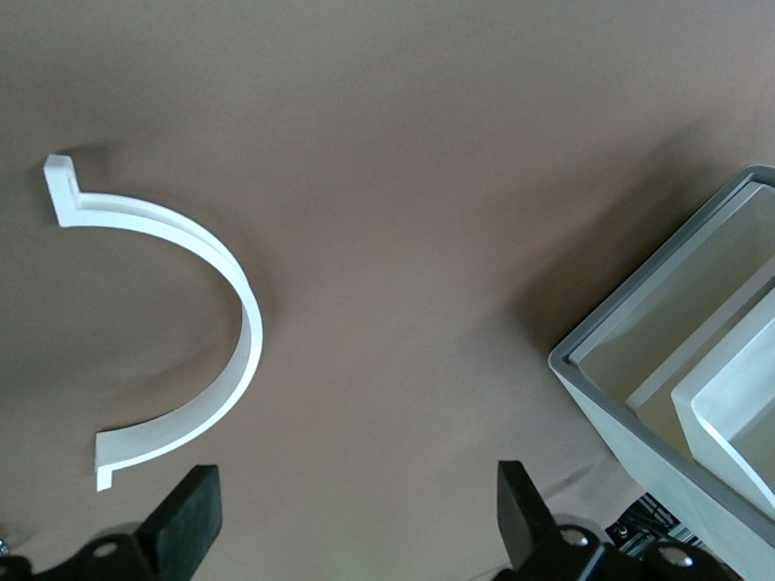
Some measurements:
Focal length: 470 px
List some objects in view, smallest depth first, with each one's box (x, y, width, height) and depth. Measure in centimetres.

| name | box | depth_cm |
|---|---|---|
| white curved plastic part | [44, 155, 219, 335] | 27.7 |
| white gray plastic bin | [550, 166, 225, 415] | 39.0 |

